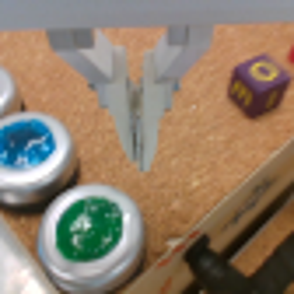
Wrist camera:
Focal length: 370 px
Say someone nudges the blue button at pixel (22, 145) straight toward the middle of the picture. Would it slide right or left? -> right
If this photo were rotated 180 degrees, which would then sit nearer the top edge, the green led light or the blue button at pixel (22, 145)? -> the green led light
Imagine arms parked at each side of the frame. Which arm, right or left, would need to stretch less to reach the green led light? -> left
Want the green led light closer to the image centre? Push it from which side, right or left? -> left
